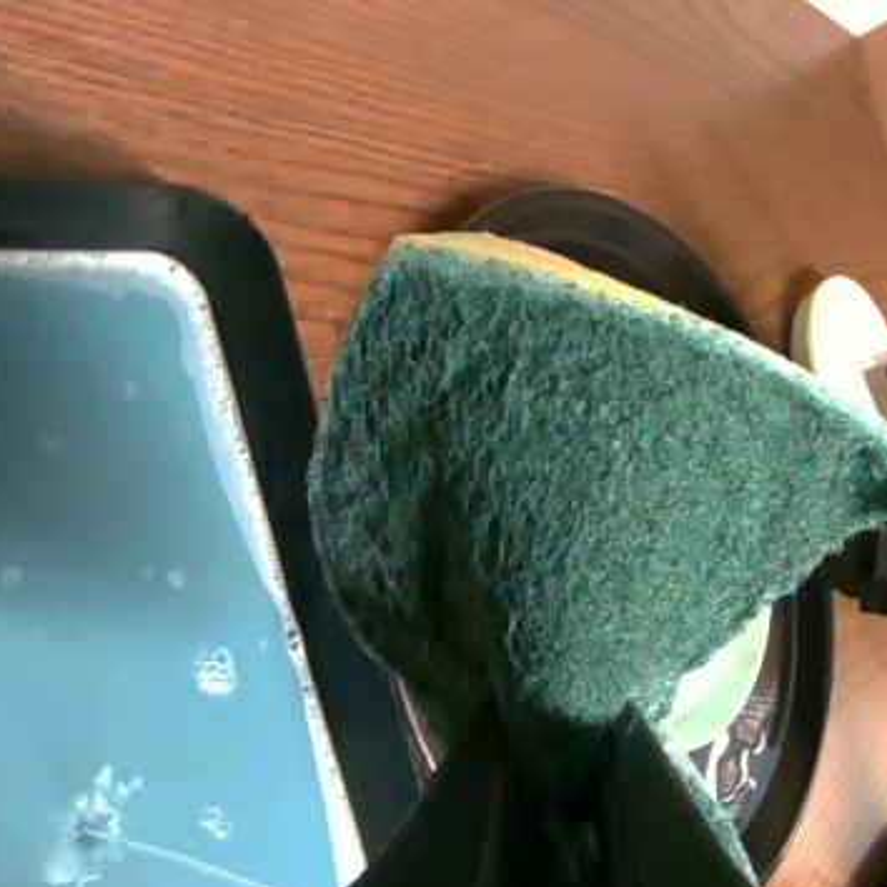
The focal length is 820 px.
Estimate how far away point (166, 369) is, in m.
0.25
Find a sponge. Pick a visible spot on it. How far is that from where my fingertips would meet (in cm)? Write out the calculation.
Where the fingertips would meet: pixel (546, 740), depth ≈ 9.5 cm
Sponge: pixel (595, 474), depth ≈ 8.5 cm
Ahead = object depth - fingertip depth = 8.5 - 9.5 = -1.0 cm
Right of the fingertips ≈ 0.5 cm
Down from the fingertips ≈ -3.1 cm
Straight-line distance = √(ahead² + right² + down²) = √((-1.0)² + 0.5² + (-3.1)²) = 3.3 cm
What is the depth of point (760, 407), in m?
0.09
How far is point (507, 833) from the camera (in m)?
0.07
